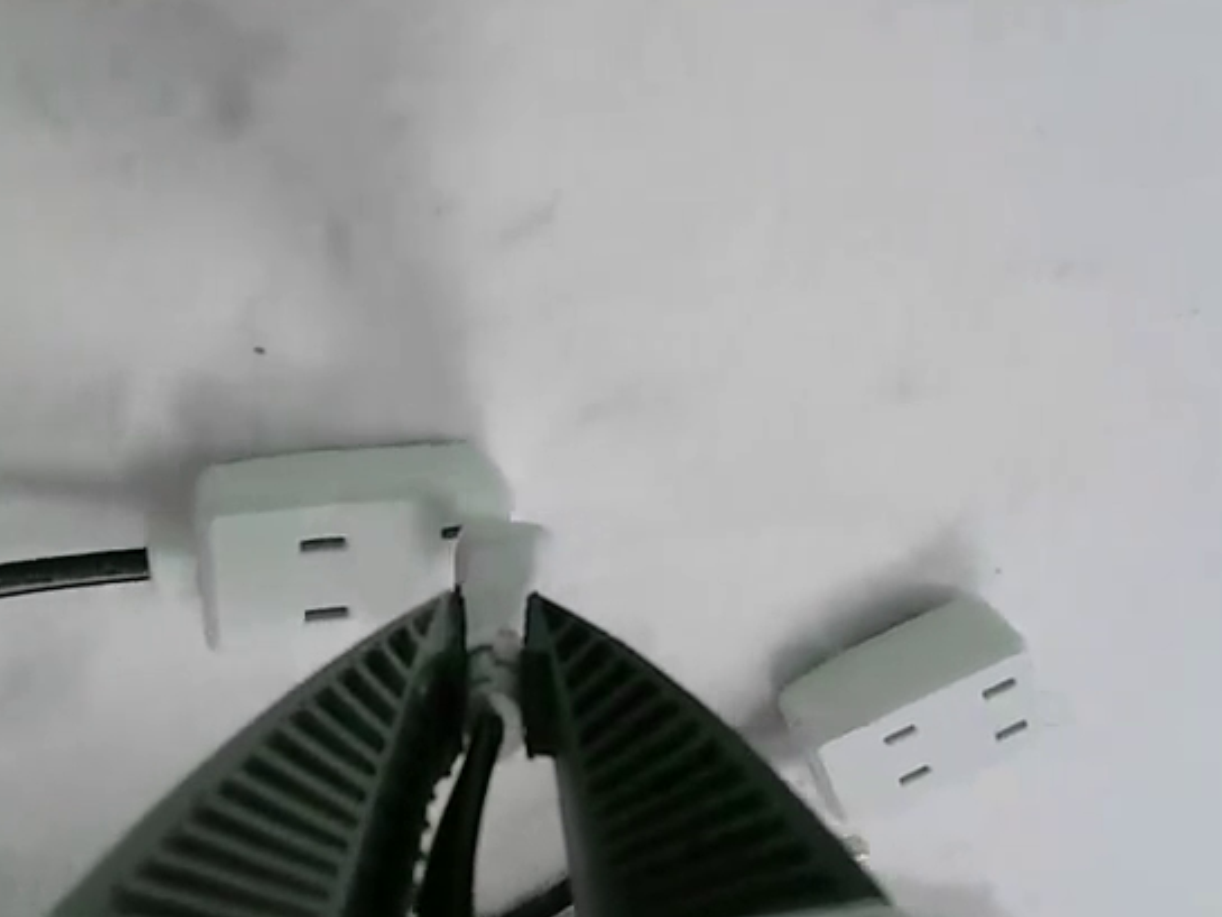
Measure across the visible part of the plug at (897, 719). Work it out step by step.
Physical size ≈ 4.7 cm
Endpoints: (809, 763), (1028, 654)
Apparent size = √((1028 - 809)² + (763 - 654)²) = 245 px
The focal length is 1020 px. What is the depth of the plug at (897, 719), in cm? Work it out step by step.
Distance from the camera = focal length · physical size / apparent size = 1020 · 4.7 / 245 = 19.6 cm
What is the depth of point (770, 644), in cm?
20.6
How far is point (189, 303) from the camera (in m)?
0.157
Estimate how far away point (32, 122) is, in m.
0.143
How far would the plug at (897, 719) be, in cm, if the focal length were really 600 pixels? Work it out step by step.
Distance from the camera = focal length · physical size / apparent size = 600 · 4.7 / 245 = 11.5 cm
